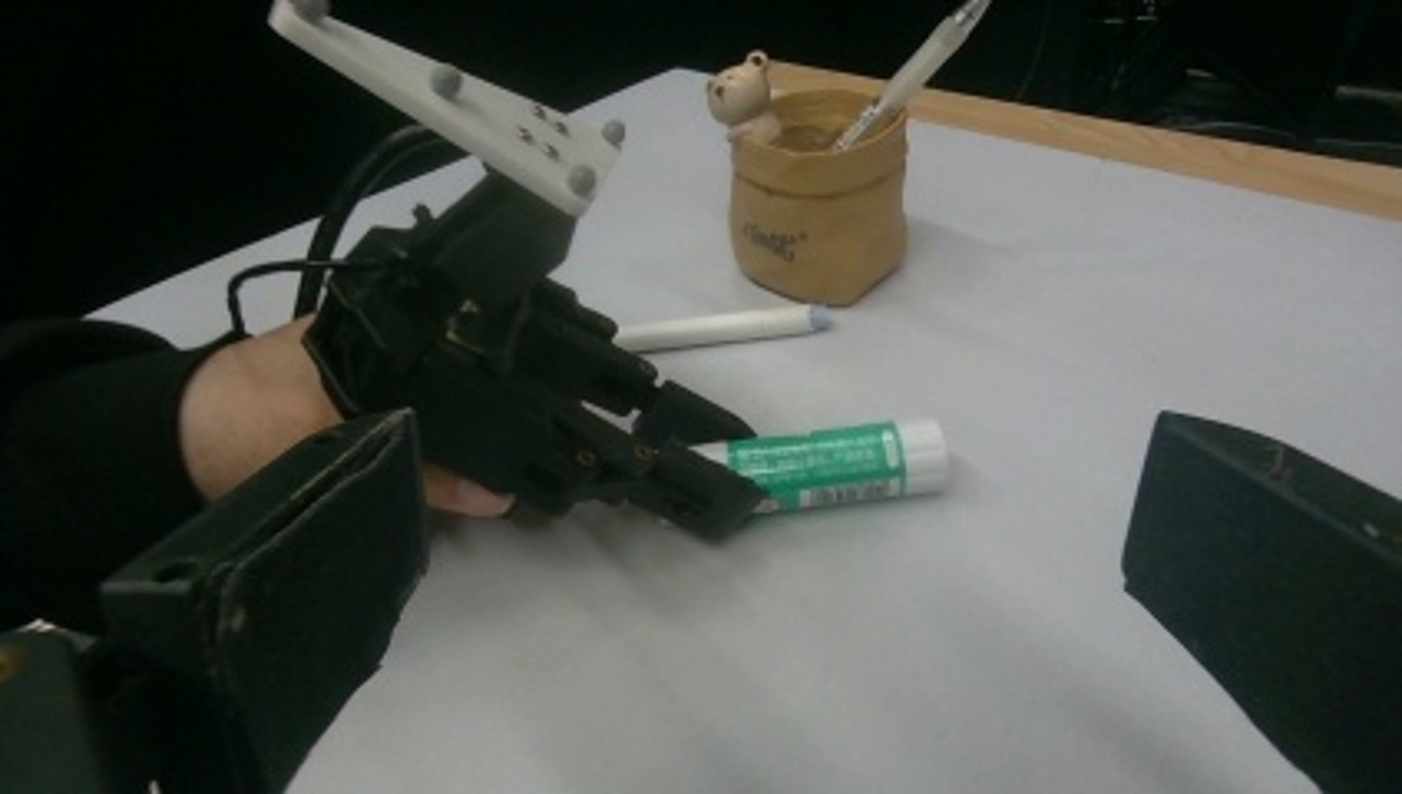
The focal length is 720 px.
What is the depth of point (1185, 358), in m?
0.273
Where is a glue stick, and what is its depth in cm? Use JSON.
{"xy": [831, 468], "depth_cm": 23.5}
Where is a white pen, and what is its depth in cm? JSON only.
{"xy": [940, 44], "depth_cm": 28.2}
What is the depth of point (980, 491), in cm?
24.3
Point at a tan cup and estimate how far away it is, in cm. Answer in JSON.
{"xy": [815, 196], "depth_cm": 29.8}
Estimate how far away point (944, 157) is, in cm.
43.5
